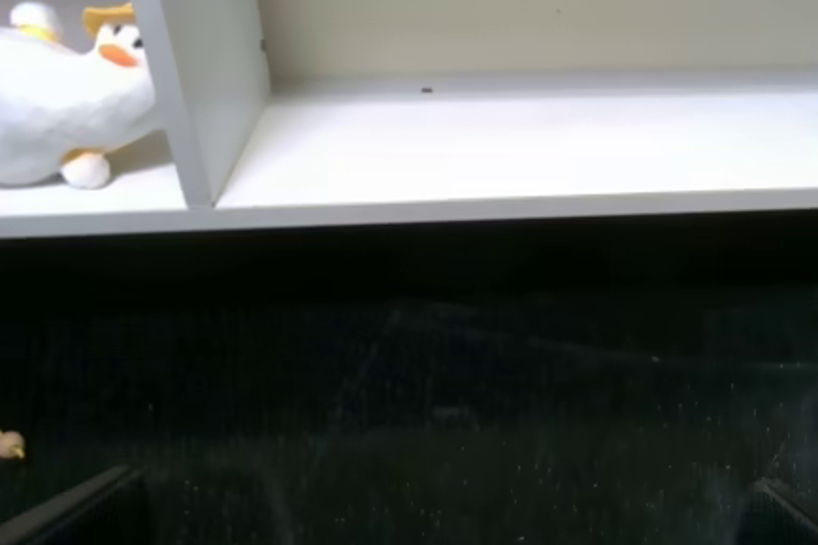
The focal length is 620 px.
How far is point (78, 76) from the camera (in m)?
0.29
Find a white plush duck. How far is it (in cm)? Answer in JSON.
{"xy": [36, 106], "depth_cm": 28.5}
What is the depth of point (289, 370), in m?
0.34
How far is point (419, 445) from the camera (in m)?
0.29
